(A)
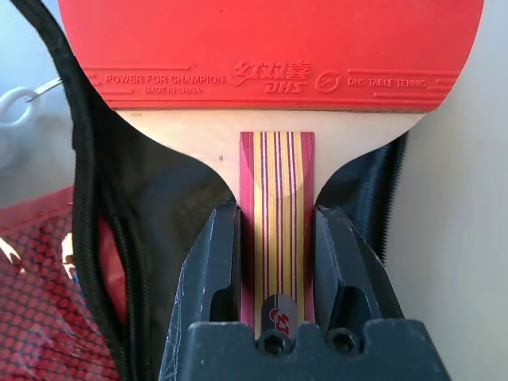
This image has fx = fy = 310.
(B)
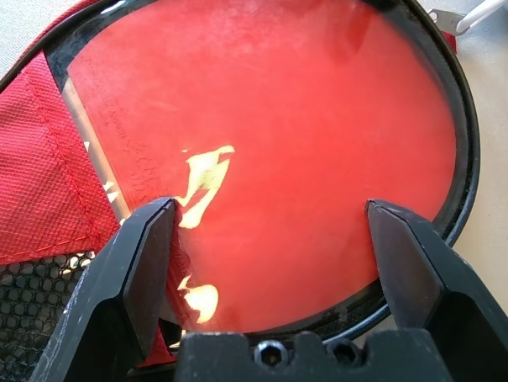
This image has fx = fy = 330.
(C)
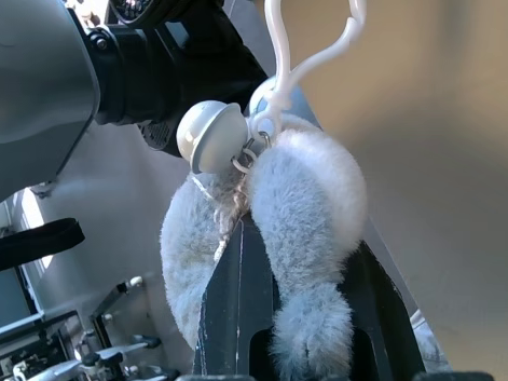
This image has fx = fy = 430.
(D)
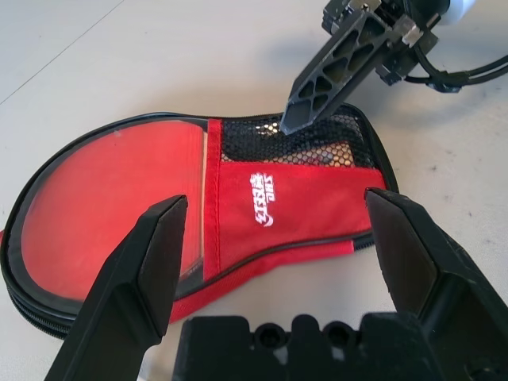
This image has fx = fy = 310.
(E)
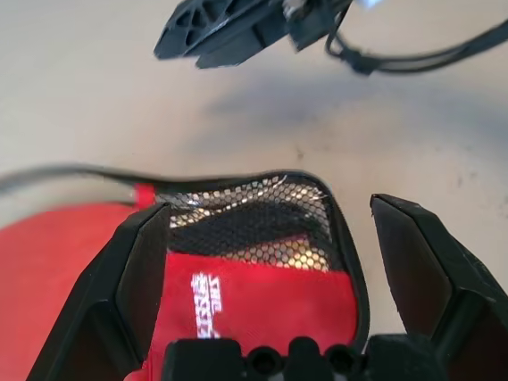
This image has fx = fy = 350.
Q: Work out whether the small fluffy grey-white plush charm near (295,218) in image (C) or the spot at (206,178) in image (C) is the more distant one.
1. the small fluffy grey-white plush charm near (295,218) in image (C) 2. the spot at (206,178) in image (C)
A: 2. the spot at (206,178) in image (C)
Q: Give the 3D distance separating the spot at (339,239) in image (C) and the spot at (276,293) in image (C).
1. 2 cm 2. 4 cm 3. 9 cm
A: 1. 2 cm
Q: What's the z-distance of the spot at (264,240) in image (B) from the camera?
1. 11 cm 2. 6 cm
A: 1. 11 cm
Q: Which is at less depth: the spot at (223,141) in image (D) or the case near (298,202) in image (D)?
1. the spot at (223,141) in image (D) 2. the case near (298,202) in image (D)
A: 2. the case near (298,202) in image (D)
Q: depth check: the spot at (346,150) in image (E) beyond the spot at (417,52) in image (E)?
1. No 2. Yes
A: 1. No
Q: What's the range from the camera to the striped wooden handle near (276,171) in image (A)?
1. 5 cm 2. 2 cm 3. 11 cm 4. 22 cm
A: 3. 11 cm
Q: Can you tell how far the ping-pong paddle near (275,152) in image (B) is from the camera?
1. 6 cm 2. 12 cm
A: 2. 12 cm
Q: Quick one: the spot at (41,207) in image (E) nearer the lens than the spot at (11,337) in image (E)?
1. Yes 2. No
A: 2. No
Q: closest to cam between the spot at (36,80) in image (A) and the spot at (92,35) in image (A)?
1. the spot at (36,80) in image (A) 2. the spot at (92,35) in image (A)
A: 2. the spot at (92,35) in image (A)
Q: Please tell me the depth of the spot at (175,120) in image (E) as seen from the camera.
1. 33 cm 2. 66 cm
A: 1. 33 cm
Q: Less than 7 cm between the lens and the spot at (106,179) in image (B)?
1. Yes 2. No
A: 2. No
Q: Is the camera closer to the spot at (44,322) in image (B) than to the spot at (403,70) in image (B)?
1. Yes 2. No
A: 1. Yes
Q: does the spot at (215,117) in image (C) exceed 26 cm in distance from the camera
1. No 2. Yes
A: 1. No
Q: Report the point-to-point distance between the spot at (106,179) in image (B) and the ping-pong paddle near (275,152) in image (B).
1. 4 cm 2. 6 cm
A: 2. 6 cm
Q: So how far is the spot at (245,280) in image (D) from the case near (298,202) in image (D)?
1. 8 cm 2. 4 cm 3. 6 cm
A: 3. 6 cm
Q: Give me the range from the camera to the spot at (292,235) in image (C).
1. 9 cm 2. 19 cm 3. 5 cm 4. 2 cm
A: 1. 9 cm
